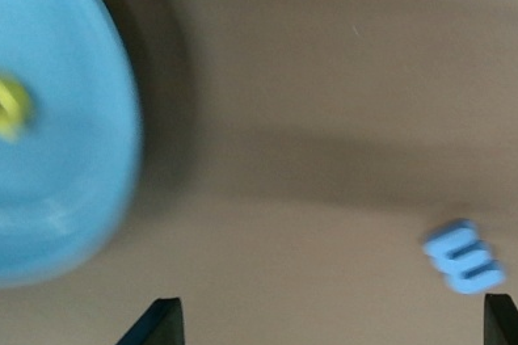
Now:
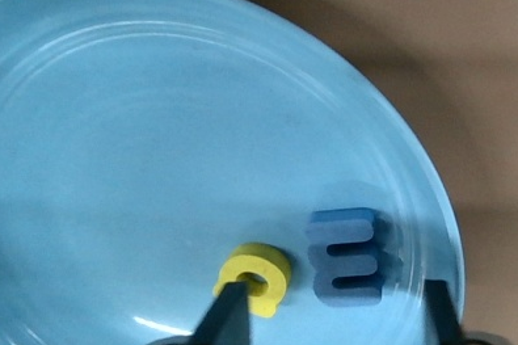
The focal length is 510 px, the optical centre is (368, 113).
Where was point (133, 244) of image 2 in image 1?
out of view
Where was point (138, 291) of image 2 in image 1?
out of view
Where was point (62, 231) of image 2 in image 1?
out of view
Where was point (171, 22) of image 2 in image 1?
out of view
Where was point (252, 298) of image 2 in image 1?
out of view
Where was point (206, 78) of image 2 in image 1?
out of view
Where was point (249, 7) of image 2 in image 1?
out of view
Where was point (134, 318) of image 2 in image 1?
out of view
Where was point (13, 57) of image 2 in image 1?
out of view
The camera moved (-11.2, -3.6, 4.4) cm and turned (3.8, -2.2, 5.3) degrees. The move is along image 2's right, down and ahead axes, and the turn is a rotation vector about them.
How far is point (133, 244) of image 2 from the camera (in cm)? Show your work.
Match in image 1: out of view, so can't triangulate
Estimated depth ≈ 18.7 cm
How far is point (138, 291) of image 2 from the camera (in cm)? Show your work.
Match in image 1: out of view, so can't triangulate
Estimated depth ≈ 19.4 cm
